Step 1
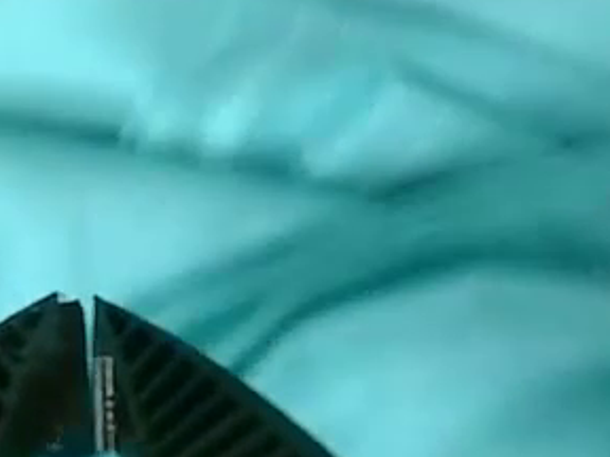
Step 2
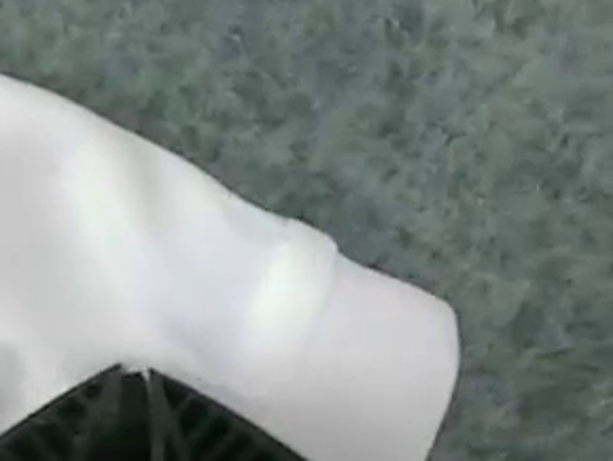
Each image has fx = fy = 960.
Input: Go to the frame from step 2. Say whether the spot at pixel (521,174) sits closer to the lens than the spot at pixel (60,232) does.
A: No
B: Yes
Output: A
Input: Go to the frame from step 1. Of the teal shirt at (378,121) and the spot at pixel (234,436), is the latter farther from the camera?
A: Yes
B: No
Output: B
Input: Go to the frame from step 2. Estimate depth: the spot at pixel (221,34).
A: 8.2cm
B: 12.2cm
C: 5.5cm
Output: B
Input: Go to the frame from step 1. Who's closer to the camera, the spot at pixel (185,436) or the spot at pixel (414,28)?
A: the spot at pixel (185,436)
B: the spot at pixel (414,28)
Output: A
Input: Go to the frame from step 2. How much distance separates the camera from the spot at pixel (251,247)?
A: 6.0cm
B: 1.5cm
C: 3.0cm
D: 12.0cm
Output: D
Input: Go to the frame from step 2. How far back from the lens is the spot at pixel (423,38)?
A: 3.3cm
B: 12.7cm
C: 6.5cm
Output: B
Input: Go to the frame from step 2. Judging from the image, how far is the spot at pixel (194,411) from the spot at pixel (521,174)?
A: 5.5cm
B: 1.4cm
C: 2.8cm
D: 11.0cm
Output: A
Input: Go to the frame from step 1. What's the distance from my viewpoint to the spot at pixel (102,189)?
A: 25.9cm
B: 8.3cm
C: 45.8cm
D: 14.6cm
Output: D
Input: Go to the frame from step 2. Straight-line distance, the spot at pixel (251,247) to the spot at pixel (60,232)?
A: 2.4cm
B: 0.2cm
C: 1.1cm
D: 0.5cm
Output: A
